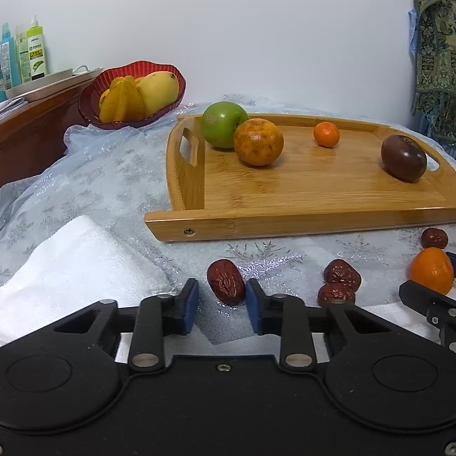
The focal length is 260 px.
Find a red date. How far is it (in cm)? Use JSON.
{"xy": [225, 281], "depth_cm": 16.0}
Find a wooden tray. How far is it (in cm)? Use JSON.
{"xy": [315, 189], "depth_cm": 24.6}
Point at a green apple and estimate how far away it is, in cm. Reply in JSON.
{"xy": [221, 119], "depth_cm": 27.9}
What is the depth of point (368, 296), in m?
0.163
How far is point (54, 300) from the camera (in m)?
0.133
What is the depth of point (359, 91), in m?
0.627
